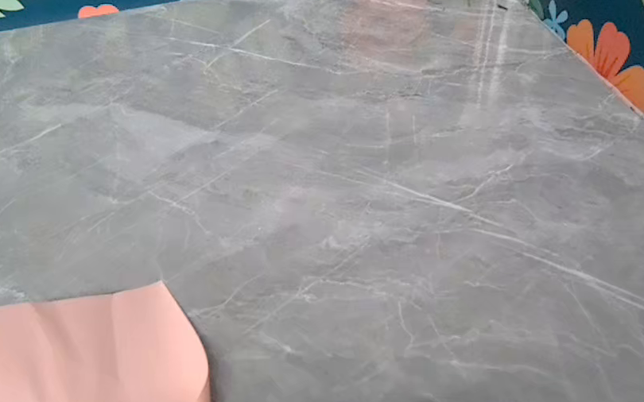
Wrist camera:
- Relative to the camera, is the surface at (320,141) nearer than the curled pink page at pixel (99,399)?
- no
- Can you tell how far the surface at (126,153) is from the camera? Don't use digits.
- twelve inches
- Who is nearer to the camera, the surface at (423,113) or the surface at (642,238)?
- the surface at (642,238)
- So is the surface at (477,302) further from the camera than 13 inches, would you say?
- no
- distance from camera to the surface at (251,325)? Don't use digits.
- eight inches
